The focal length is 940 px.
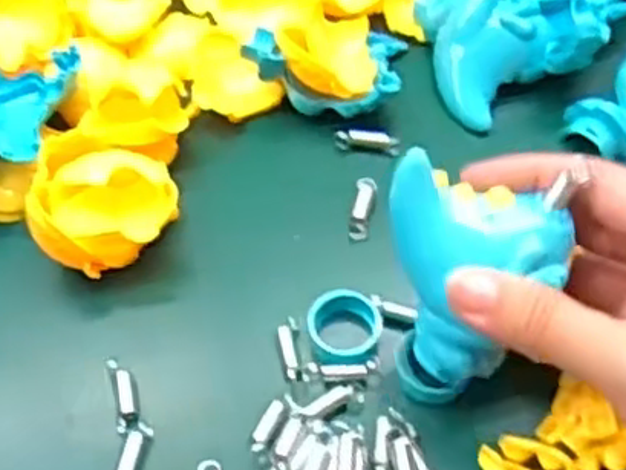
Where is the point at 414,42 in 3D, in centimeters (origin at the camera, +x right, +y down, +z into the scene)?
(4.6, -8.9, 43.2)

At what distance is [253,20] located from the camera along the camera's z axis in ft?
1.41

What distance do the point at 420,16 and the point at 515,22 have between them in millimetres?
48

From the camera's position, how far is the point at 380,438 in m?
0.32

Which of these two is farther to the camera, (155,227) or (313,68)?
(313,68)

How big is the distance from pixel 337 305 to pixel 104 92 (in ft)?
0.43

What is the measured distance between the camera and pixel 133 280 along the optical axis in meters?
0.39

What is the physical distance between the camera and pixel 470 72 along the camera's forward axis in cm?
40.7

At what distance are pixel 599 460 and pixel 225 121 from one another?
0.20 metres

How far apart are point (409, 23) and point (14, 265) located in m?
0.21

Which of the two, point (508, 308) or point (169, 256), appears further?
point (169, 256)

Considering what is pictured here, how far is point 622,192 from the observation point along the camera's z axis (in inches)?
11.22

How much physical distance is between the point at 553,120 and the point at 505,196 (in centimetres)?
13.0

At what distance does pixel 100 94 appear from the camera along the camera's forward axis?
15.20 inches

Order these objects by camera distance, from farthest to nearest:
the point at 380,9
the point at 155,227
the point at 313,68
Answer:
the point at 380,9 → the point at 313,68 → the point at 155,227

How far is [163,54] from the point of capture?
0.41 meters

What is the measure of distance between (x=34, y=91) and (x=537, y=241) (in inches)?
9.17

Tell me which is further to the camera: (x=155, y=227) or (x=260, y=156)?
(x=260, y=156)

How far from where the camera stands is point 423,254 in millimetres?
294

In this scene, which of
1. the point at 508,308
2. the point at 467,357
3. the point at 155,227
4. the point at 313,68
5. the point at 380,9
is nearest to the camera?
the point at 508,308

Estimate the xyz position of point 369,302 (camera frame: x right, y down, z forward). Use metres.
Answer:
(0.021, 0.025, 0.350)

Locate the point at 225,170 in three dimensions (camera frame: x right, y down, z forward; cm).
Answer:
(-3.8, -2.8, 40.4)

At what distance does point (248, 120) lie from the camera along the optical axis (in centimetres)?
40.5
